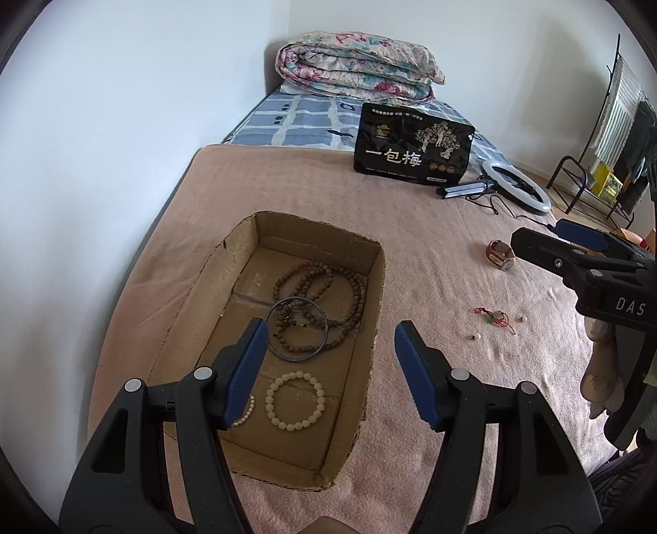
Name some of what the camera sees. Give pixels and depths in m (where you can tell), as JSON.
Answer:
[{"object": "folded floral quilt", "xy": [353, 70], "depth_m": 0.856}, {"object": "dark bangle", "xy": [298, 360]}, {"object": "white bead bracelet", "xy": [294, 427]}, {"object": "black printed bag", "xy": [413, 150], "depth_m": 0.446}, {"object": "long brown bead string", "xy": [353, 288]}, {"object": "open cardboard box", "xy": [230, 263], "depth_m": 0.280}]

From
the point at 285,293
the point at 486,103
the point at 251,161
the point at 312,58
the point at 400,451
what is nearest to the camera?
the point at 400,451

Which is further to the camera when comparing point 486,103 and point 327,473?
point 486,103

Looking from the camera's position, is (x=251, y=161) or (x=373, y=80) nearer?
(x=251, y=161)

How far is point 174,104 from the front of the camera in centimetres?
34.4

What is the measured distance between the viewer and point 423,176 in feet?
1.588

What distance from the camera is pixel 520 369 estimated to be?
250 mm

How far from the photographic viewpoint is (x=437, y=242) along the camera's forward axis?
1.271 feet

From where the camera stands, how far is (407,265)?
0.352 meters

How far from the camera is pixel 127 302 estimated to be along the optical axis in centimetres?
25.5

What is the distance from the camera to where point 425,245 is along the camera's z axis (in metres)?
0.379

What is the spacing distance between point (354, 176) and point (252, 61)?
0.652 m

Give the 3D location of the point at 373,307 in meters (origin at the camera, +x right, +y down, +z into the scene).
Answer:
(0.044, 0.049, 0.250)

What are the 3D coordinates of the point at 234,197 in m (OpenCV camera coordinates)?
(-0.164, -0.107, 0.408)

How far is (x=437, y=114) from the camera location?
40.31 inches

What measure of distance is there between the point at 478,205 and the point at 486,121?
146.8 centimetres

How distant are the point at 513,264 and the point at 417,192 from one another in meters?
0.234

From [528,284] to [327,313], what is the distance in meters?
0.363
